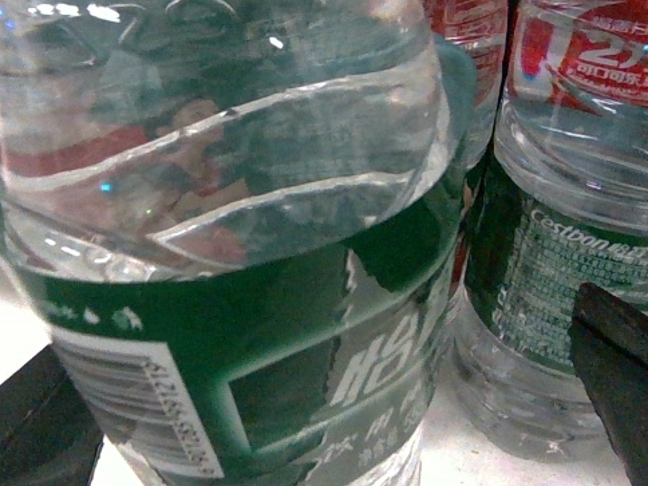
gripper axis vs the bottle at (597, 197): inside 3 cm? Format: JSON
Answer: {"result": false}
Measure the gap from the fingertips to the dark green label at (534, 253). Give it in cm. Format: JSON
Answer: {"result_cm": 5.9}
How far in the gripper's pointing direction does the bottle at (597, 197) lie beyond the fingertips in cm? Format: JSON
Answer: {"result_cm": 2.4}
